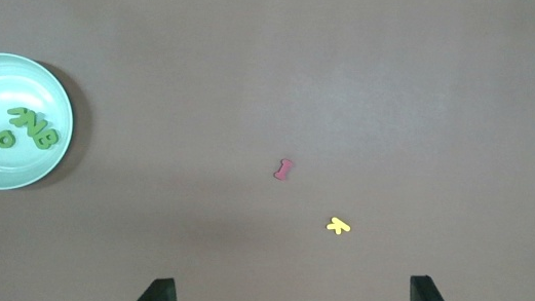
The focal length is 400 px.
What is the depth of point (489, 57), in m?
0.663
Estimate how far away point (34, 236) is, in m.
0.600
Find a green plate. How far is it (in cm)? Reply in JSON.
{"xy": [23, 85], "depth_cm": 58.9}
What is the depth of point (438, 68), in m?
0.656
